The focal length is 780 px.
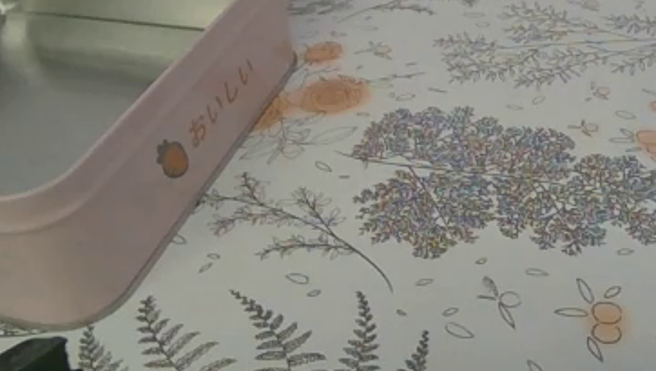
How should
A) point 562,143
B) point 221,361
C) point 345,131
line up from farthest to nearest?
point 345,131, point 562,143, point 221,361

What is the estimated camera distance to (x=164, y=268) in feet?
0.937

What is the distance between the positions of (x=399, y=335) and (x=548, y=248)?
6.2 cm

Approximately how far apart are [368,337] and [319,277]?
3.2cm

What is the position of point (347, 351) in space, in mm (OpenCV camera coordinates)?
(7, 51, 247)

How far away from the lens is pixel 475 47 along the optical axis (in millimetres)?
373

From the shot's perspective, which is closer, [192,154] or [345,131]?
[192,154]

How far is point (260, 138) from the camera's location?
33.8cm

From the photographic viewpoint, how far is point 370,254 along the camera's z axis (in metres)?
0.277

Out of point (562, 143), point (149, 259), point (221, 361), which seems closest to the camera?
point (221, 361)

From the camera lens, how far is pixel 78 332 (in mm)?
268

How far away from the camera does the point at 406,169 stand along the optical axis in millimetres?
311

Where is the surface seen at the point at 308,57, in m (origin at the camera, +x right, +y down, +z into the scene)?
(-0.008, -0.064, 0.384)

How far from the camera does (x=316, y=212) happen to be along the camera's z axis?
11.71 inches

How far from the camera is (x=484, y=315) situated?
250mm

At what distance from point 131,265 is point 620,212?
172 mm

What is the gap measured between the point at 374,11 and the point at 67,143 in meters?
0.166

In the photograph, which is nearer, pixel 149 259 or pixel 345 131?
pixel 149 259

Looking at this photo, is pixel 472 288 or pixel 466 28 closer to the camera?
pixel 472 288

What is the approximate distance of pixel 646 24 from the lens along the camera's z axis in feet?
1.225

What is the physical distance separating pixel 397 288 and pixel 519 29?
0.180 meters

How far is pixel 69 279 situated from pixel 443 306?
11.7cm

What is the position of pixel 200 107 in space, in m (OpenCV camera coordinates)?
(-0.047, -0.030, 0.299)
